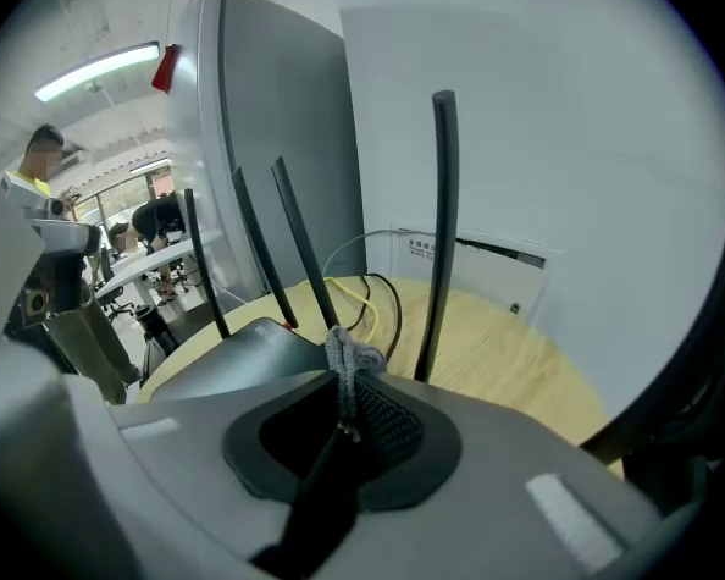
What's the camera-distance offset of the surface at <482, 205> beyond the bunched grey cloth at <349, 363>? I need it in cm. 14.3 cm
How far is the bunched grey cloth at <349, 363> to the surface at <460, 308>? I need it in cm. 22.5 cm
From the camera's viewpoint, is the surface at <418, 238> closer in than the surface at <420, 386>? Answer yes or no. no
Could you estimate how far the surface at <364, 314> is from the camera? I need it in cm. 26.7 cm
